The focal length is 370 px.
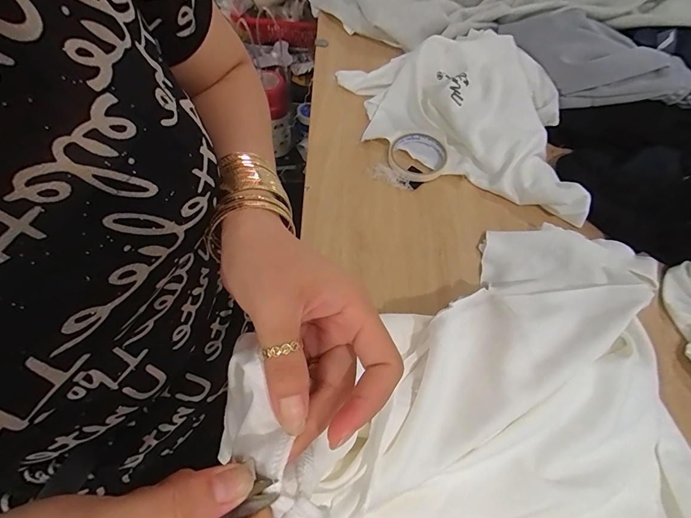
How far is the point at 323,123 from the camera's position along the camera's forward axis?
1.921 feet

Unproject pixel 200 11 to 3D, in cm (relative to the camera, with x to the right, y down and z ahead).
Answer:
(-9.5, -16.3, 24.8)

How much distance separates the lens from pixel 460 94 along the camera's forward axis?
53.5 cm

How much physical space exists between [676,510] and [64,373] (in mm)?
494

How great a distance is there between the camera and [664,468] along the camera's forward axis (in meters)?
0.345

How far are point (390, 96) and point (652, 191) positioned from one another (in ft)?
1.312

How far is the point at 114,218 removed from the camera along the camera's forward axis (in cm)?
17.2

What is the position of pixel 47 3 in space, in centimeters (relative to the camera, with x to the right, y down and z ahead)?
(-11.5, -9.9, 14.7)

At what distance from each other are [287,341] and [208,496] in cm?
6.5

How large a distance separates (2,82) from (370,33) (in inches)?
26.49

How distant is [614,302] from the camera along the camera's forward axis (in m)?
0.380

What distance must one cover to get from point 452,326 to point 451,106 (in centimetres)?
35.1

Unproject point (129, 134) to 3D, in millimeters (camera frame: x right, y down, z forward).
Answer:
(-98, -57, 173)

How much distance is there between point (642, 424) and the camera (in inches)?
13.59

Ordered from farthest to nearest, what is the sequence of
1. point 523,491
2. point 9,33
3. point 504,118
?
point 504,118
point 523,491
point 9,33

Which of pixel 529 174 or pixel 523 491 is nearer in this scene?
pixel 523 491

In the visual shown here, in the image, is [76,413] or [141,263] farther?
[76,413]

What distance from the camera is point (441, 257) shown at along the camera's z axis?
47.7 centimetres

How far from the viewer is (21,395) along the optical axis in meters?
0.160

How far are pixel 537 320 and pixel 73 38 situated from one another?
400 millimetres

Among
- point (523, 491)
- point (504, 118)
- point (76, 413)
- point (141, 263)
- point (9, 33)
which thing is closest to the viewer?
point (9, 33)

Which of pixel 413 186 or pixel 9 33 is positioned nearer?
pixel 9 33

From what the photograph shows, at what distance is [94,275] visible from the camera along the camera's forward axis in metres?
0.169
